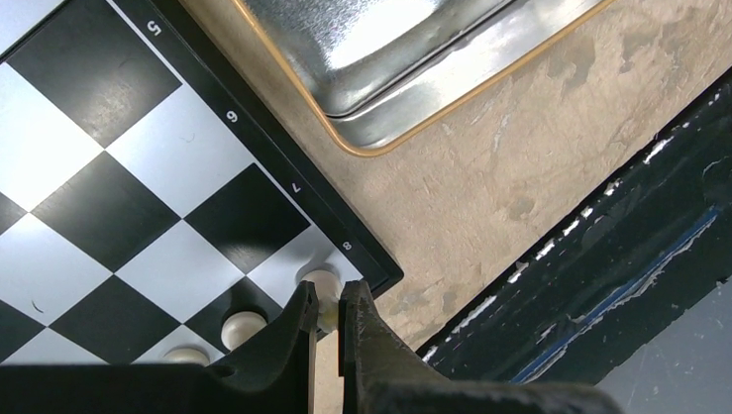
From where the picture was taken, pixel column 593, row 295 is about 229 mm away.
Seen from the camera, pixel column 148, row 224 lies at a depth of 141 mm.
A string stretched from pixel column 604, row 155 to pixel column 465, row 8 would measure 101 mm.
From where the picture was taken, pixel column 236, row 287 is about 159 mm away.
